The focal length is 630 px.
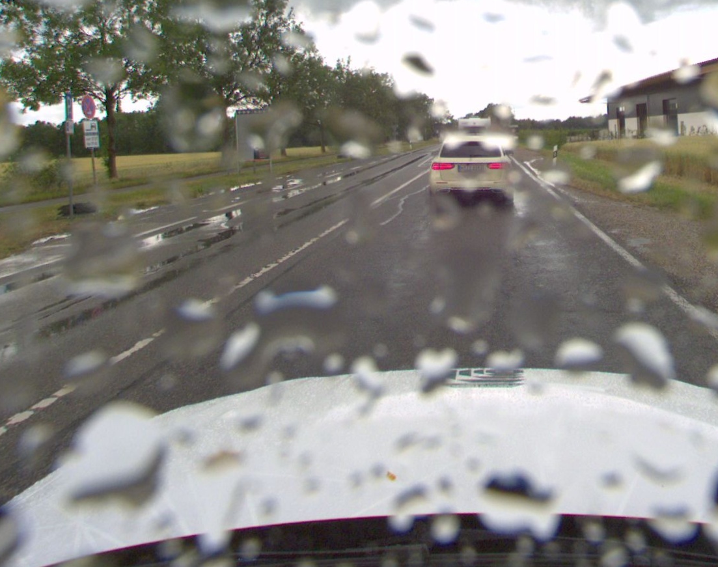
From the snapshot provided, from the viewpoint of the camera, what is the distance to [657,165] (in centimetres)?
2339

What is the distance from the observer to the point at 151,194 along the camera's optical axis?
23389 mm

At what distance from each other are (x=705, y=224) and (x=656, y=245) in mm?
2326

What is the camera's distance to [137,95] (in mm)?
35372

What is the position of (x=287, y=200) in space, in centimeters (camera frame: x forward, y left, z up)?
(1666, 175, 211)

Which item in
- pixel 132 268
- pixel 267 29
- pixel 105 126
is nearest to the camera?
pixel 132 268

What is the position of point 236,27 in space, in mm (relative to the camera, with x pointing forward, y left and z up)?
(38381, 7547, 15456)

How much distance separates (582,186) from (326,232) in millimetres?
8444

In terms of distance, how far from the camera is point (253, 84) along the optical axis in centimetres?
3959

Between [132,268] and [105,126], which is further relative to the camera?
[105,126]

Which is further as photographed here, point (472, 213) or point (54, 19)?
point (54, 19)

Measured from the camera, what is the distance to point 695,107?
62.5 metres

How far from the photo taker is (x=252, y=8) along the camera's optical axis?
132 feet

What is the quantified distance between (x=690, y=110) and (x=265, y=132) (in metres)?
53.6

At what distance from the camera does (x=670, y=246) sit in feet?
26.2

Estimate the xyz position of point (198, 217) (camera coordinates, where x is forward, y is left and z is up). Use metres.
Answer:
(14.55, 3.38, 1.50)

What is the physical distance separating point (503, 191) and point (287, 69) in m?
34.3

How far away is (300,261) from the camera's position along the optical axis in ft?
26.5

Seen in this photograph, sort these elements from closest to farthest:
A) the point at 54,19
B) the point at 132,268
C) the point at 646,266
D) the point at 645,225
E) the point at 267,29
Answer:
the point at 646,266, the point at 132,268, the point at 645,225, the point at 54,19, the point at 267,29

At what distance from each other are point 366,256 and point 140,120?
42.4 meters

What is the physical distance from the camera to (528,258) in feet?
24.2

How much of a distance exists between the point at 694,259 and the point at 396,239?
4.10 meters
